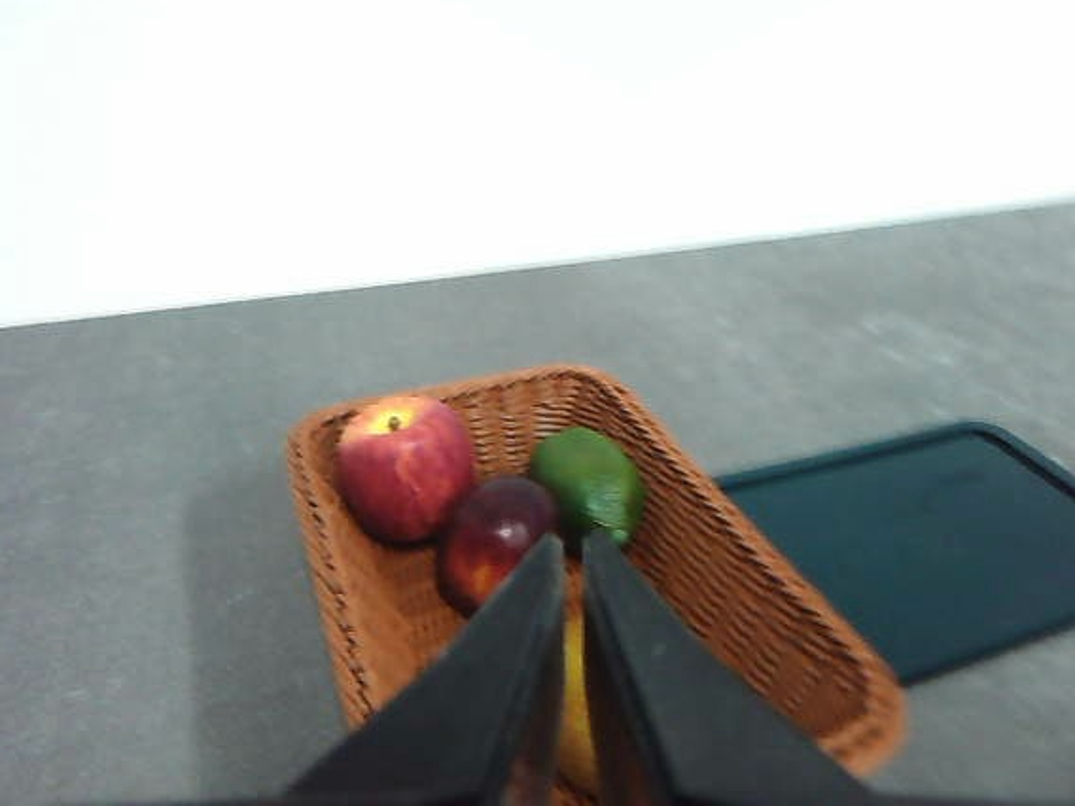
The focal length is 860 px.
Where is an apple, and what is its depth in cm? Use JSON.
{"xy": [404, 466], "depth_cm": 42.8}
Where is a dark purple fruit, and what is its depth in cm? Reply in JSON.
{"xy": [494, 530], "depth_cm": 39.7}
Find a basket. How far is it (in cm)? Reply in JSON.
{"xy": [748, 606], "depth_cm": 38.6}
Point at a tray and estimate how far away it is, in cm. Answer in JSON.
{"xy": [937, 542], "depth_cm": 49.4}
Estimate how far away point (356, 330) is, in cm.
70.7
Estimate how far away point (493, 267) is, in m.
0.826
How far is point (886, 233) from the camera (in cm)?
94.8
